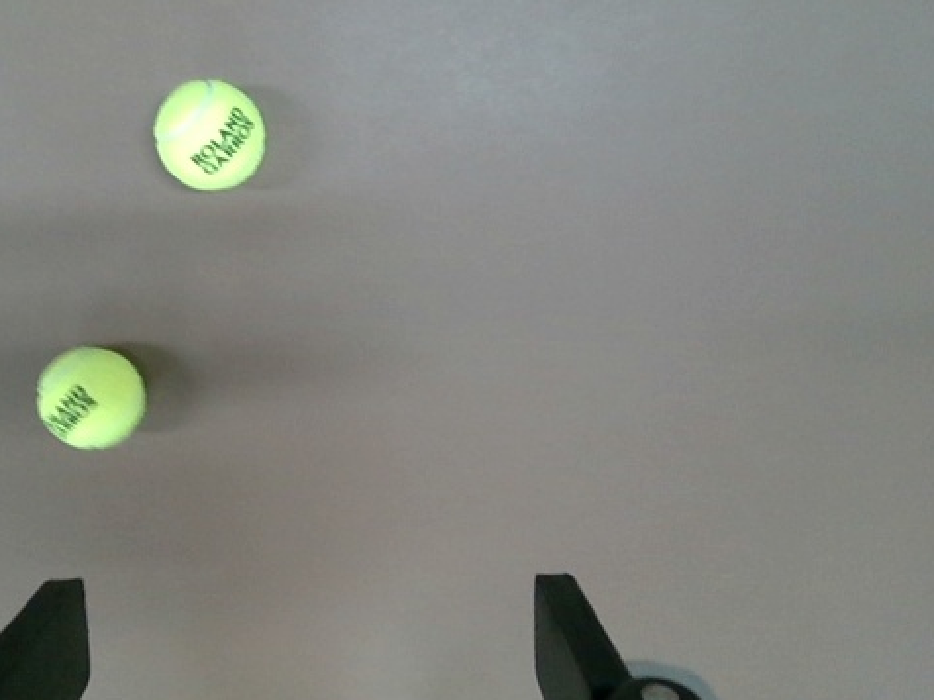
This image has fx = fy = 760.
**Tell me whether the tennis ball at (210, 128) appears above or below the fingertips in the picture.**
above

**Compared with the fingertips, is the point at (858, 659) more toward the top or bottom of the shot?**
bottom

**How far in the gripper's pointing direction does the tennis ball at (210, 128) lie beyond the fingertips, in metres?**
0.310 metres

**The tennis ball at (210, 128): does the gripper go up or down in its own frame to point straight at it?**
up

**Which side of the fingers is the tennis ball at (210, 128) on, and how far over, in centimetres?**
7.7 centimetres to the left

